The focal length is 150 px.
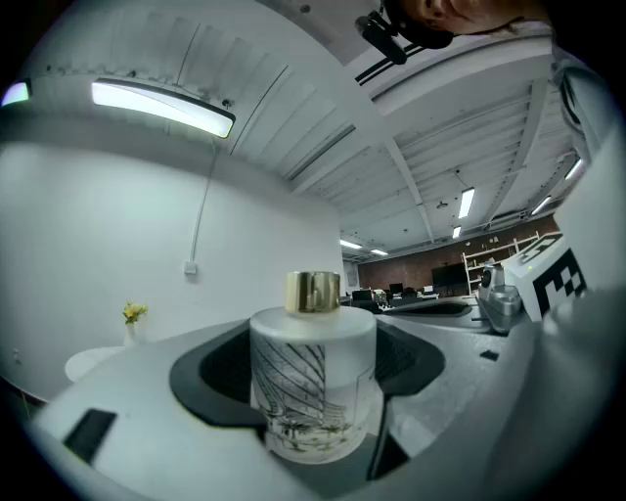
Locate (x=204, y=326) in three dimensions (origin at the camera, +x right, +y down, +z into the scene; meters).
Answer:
(-0.825, 0.586, 0.901)

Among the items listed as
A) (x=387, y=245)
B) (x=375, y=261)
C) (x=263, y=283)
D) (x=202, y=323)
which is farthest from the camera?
(x=375, y=261)

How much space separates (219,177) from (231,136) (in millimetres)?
441

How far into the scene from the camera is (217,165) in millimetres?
1226

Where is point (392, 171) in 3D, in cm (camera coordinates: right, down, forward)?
(111.8, -110.0, 180.3)

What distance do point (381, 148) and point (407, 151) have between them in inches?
13.72

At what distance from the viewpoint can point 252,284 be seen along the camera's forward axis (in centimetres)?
126.8

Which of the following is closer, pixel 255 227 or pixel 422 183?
pixel 255 227

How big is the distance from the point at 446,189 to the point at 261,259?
3227 millimetres

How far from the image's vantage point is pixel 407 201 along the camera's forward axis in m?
2.539

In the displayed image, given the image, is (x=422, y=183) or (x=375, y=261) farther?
(x=375, y=261)

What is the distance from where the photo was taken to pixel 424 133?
113.9 cm

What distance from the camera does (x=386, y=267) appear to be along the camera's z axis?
550.0 cm

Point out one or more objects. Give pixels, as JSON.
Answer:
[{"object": "bottle", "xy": [314, 383]}]

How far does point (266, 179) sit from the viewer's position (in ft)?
5.374

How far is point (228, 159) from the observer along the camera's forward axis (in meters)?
1.318

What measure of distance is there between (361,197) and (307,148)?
1.330 meters

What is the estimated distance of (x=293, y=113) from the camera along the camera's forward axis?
3.413 ft
